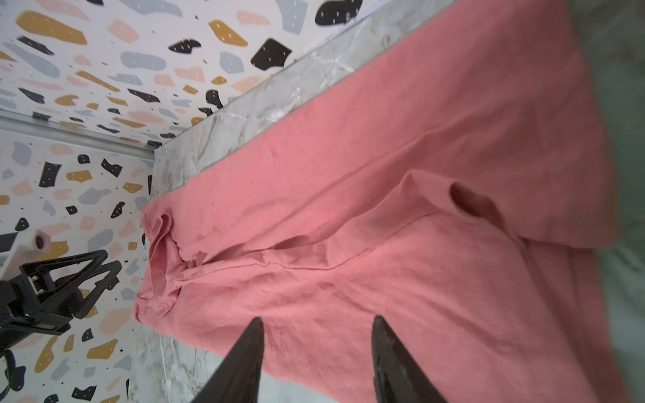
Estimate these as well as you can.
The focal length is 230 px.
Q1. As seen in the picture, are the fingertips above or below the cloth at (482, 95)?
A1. below

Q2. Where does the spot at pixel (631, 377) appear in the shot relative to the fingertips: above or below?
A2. below

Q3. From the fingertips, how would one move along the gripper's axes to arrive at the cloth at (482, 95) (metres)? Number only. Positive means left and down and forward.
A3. -0.096, -0.079, 0.078

